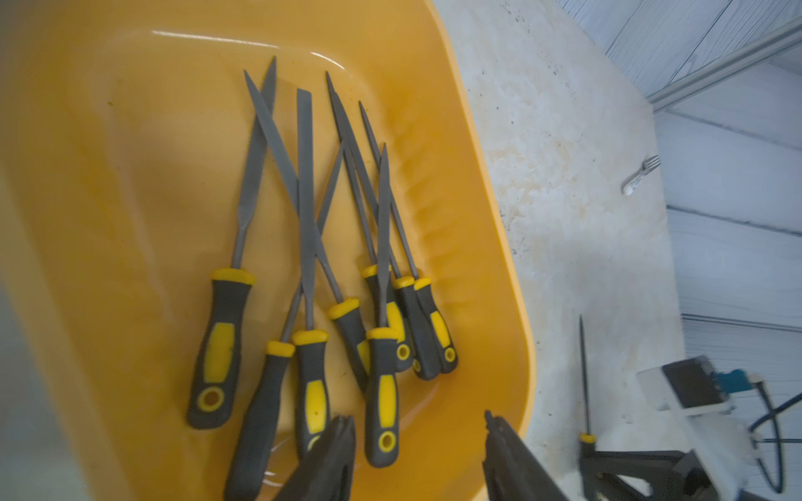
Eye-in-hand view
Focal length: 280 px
Fingertips to the handle at (215, 374): how far, in cm? Format: JSON
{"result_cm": 8.0}

